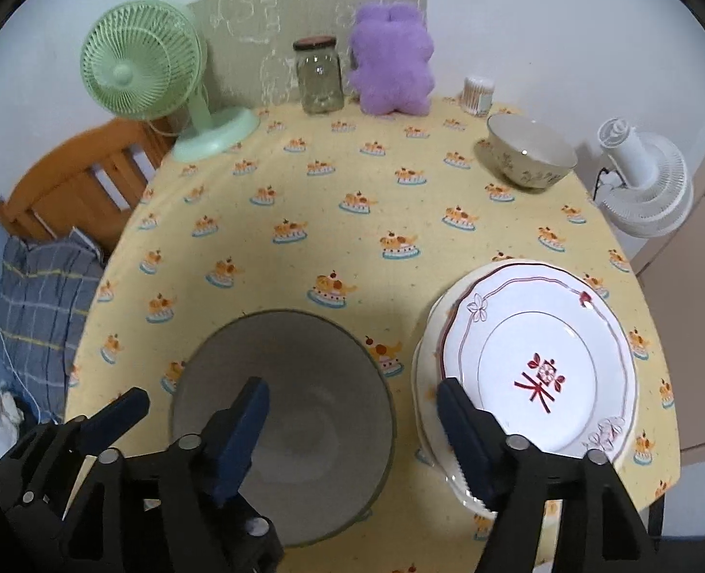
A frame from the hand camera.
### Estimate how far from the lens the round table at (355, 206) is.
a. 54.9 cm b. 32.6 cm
b. 32.6 cm

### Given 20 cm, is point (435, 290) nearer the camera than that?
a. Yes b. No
b. No

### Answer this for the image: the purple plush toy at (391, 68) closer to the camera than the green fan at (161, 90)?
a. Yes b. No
b. No

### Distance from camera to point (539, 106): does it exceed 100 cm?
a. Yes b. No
b. No

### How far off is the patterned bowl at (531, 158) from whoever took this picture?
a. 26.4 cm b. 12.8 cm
a. 26.4 cm

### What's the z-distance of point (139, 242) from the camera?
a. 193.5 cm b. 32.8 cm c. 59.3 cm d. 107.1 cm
b. 32.8 cm

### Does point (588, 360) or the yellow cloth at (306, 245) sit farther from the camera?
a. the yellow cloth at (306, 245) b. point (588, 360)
a. the yellow cloth at (306, 245)

